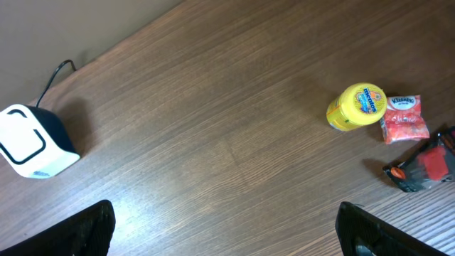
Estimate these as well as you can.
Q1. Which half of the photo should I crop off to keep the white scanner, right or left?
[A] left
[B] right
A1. [B]

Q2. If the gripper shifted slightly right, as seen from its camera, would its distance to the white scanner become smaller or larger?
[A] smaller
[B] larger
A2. [B]

